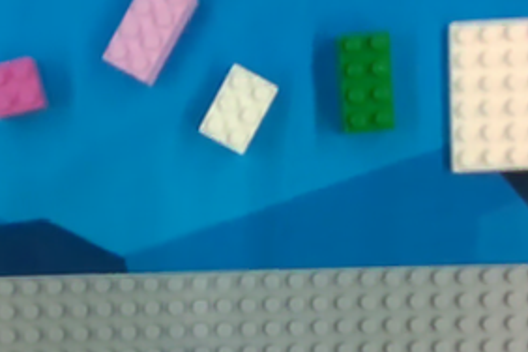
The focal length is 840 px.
[INFO] the green brick at column 366, row 60 span across: 16mm.
[INFO] the green brick at column 366, row 60 length estimate: 30mm.
